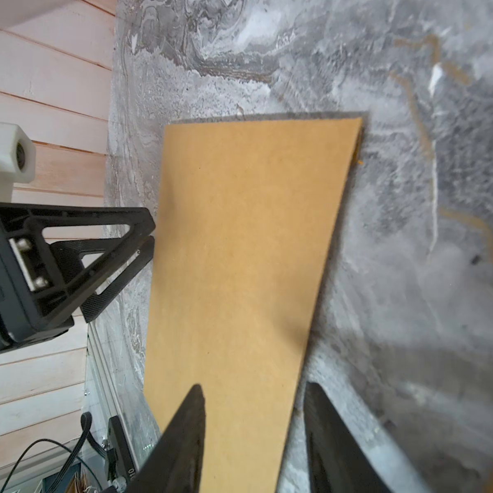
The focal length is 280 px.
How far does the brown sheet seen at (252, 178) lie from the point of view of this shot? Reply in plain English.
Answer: 14.0 cm.
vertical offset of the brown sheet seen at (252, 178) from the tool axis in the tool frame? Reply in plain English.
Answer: Move 5.3 cm up.
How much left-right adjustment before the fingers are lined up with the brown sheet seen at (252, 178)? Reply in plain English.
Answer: Close to 0.4 cm left.
